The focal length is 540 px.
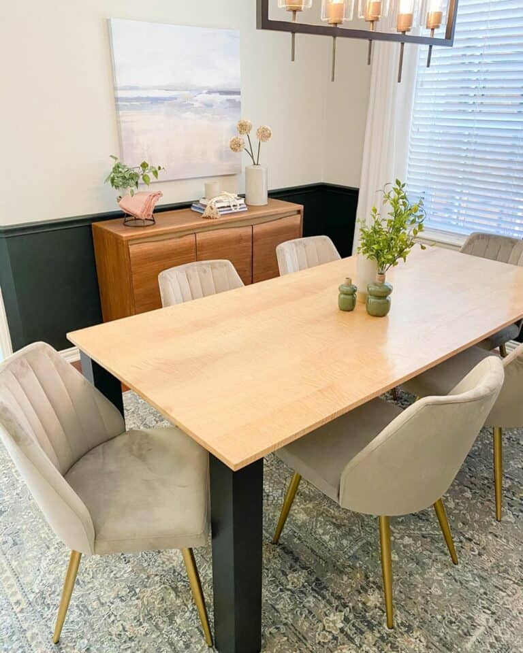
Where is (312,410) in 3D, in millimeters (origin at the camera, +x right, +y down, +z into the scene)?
(136, 225, 1438)

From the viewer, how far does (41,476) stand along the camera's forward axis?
4.22 ft

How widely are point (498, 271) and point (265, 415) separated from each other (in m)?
1.75

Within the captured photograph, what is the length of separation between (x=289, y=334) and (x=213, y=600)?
2.90ft

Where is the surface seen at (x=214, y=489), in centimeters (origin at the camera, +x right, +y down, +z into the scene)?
(-12, 43, 140)

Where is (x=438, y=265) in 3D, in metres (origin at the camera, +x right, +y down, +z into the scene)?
(0.90, -0.31, 2.73)

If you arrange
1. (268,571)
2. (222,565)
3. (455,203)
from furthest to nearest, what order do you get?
1. (455,203)
2. (268,571)
3. (222,565)

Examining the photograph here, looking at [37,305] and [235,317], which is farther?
[37,305]

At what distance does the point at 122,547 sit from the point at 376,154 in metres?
3.18

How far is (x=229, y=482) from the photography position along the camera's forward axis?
1.33m

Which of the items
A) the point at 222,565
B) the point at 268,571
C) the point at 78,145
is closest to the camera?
the point at 222,565

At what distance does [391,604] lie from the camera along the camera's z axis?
1667mm

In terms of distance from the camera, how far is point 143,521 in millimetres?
1478

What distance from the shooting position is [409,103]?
3.57 m

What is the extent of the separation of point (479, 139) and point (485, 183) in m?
0.28

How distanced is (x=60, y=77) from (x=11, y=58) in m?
0.25

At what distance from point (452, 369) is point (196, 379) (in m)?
1.21

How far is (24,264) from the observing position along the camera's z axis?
2.98m

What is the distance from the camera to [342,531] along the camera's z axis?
80.3 inches

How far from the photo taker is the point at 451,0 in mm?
2170

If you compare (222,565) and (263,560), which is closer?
(222,565)

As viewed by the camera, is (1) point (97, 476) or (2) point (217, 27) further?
(2) point (217, 27)

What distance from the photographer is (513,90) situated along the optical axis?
10.4ft
